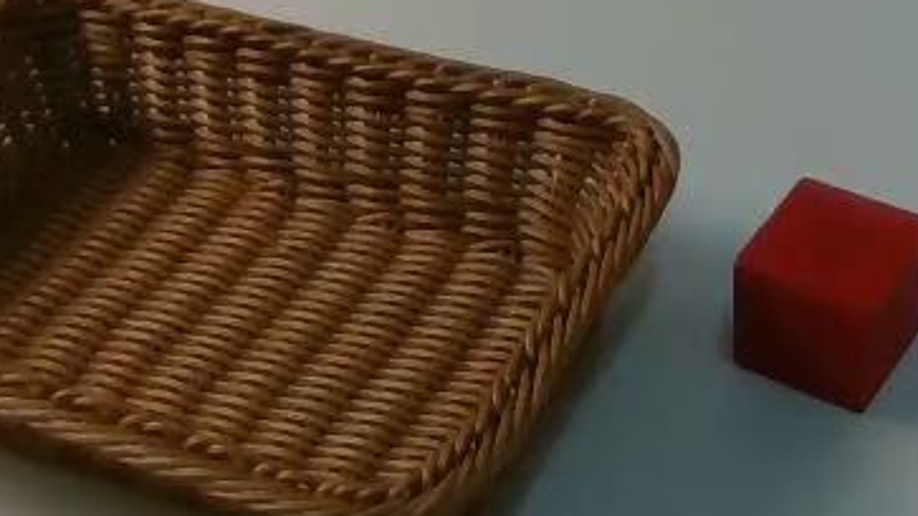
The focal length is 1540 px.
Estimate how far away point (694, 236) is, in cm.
57.9
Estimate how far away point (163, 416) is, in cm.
52.2
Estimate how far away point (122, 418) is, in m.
0.45
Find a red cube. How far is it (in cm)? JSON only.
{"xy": [830, 292], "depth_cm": 48.0}
